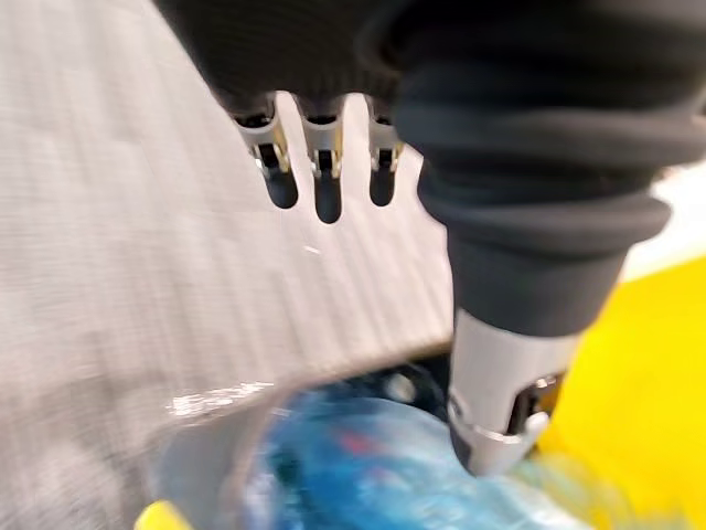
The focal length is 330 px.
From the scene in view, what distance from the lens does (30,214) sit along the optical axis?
0.45 metres

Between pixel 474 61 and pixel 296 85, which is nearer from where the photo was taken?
pixel 474 61

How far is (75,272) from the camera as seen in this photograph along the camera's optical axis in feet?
1.52

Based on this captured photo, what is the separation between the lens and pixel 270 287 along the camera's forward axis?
660 mm

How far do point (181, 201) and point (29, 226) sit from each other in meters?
0.21

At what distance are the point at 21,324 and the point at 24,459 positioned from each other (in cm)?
15.9

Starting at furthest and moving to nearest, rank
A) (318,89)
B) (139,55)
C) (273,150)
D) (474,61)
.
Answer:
(139,55) → (273,150) → (318,89) → (474,61)

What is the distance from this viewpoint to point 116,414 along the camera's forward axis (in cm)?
43.8

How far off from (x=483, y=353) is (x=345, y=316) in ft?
2.30

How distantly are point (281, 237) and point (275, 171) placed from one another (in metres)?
0.58

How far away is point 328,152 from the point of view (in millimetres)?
149

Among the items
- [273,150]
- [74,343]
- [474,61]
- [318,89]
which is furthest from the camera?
[74,343]

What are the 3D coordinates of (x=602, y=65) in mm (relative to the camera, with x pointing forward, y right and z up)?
(40, 29, 25)

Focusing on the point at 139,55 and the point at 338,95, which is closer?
the point at 338,95

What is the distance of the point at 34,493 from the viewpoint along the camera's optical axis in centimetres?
36.6

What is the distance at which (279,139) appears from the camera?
0.449 ft

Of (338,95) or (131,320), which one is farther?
(131,320)

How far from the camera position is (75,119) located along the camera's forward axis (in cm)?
53.8

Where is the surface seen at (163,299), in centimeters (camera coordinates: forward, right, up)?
(52.5, -31.3, -4.0)

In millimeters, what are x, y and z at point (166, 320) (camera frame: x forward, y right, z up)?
(517, -305, -72)

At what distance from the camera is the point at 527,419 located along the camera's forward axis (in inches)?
3.45

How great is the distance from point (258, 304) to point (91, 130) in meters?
0.40

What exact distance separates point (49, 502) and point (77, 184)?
1.400ft
